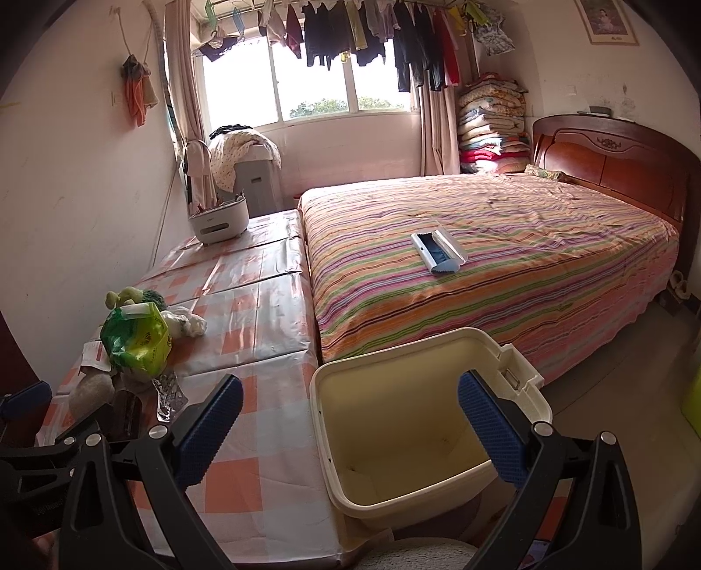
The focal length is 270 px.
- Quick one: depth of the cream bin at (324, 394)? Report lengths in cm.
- It's 28.3 centimetres away.
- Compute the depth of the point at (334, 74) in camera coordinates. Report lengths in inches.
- 82.8 inches.
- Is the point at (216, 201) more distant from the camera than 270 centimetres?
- no
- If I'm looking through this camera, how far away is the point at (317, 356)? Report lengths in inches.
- 15.4 inches or so.
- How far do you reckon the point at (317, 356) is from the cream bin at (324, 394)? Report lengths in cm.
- Somewhere around 11.1 centimetres.
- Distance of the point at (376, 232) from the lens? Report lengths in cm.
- It's roughly 67.0 centimetres from the lens.
